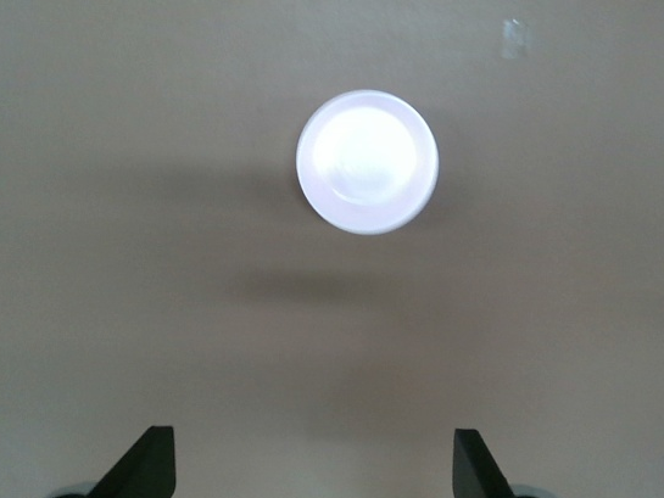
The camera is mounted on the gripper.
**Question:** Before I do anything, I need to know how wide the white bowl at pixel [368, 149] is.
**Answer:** Roughly 12.0 cm.

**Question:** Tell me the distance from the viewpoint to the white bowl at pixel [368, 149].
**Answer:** Roughly 43.9 cm.

